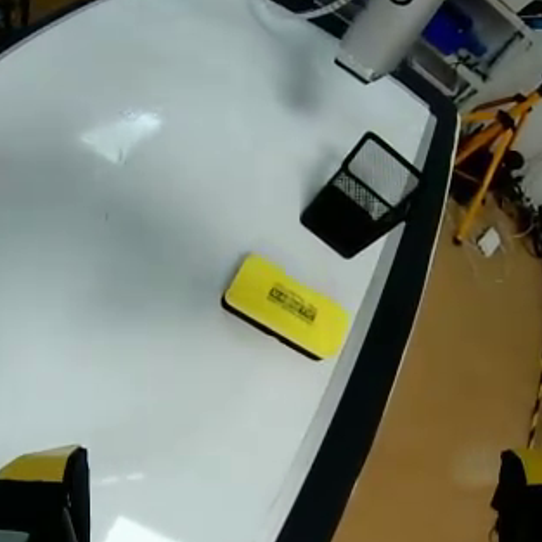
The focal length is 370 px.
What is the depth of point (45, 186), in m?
0.28
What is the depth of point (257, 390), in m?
0.30
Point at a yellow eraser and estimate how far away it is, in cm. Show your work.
Pixel: (264, 296)
Opposite edges: (234, 277), (344, 342)
Size in pixels = sqrt((344 - 234)^2 + (342 - 277)^2) = 128 px
Physical size ≈ 11.3 cm
Distance from the camera = focal length * physical size / size in pixels = 370 * 11.3 / 128 = 32.7 cm
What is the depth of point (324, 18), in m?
0.57
